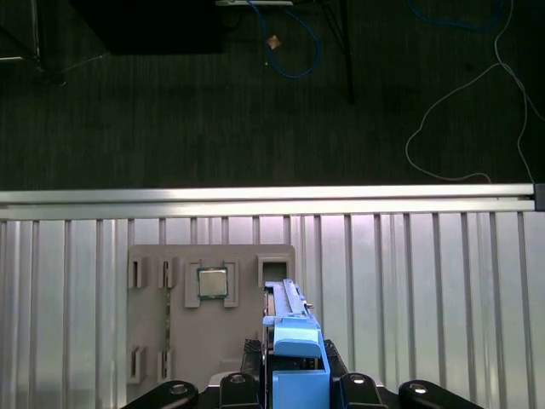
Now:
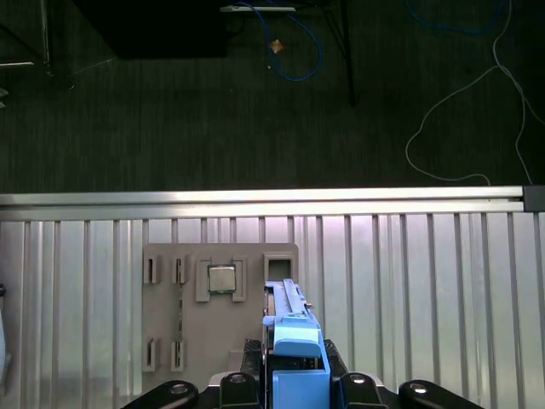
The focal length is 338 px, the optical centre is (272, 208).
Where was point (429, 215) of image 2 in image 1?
[435, 214]
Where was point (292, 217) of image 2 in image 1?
[288, 217]
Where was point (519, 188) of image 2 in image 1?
[530, 186]
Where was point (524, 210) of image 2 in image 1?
[535, 209]
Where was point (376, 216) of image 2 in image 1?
[378, 215]
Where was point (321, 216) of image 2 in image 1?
[319, 216]
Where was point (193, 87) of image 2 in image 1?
[188, 83]
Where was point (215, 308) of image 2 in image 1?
[206, 315]
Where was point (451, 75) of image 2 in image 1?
[452, 72]
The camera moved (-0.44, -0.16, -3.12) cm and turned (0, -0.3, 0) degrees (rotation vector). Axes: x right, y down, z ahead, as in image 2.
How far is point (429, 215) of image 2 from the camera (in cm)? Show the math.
Match in image 1: (435, 214)
Lens distortion: small
Without the rotation = (435, 214) rotated by (0, 0.3, 0) degrees = (437, 214)
Parallax in x = 437 - 429 = 8 px, too small to triangulate
Estimated depth ≈ 48.1 cm
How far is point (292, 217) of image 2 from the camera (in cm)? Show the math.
Match in image 1: (288, 217)
Lens distortion: small
Without the rotation = (288, 217) rotated by (0, 0.3, 0) degrees = (290, 217)
Parallax in x = 290 - 292 = -2 px, too small to triangulate
Estimated depth ≈ 47.2 cm
